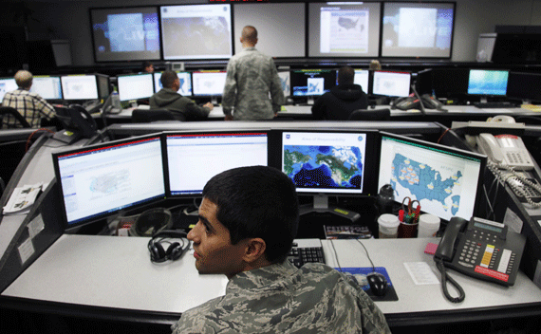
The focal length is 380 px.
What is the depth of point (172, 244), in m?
1.353
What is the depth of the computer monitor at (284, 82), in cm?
479.7
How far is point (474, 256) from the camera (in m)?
1.238
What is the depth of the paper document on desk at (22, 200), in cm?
138.8
